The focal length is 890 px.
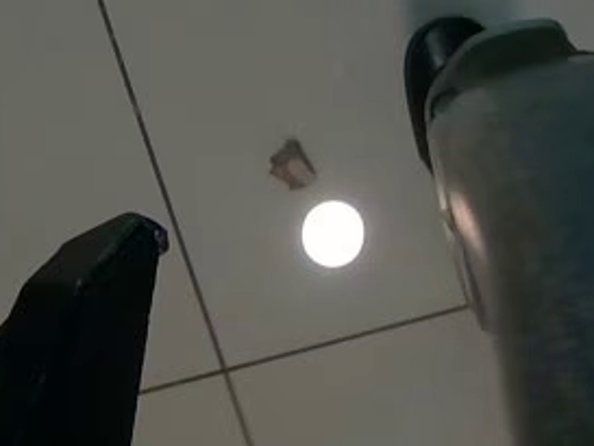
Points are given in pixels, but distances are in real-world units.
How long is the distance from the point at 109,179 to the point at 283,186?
0.396 ft

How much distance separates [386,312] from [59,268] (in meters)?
0.570

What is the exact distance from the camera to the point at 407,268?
0.643 m

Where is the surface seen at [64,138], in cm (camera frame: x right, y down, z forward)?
(-16.0, -5.9, 61.3)

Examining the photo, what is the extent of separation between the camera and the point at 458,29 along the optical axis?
0.574m

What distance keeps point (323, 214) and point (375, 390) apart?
0.138m

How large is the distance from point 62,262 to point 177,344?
0.575m

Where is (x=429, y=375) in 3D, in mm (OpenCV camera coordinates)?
(98, 110, 664)

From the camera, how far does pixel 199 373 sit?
0.674 metres

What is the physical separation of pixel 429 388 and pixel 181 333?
18.5 centimetres

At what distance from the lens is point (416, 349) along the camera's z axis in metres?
0.661

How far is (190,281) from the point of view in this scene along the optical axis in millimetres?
649

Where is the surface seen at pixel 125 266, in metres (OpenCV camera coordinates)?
(-0.019, 0.005, 0.102)

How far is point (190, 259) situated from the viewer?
2.102 feet

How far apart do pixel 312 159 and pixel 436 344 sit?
0.167 m

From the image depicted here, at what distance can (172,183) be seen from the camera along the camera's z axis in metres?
0.624

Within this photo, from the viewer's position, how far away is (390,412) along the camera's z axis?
2.198 ft

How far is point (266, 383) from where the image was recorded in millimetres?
667
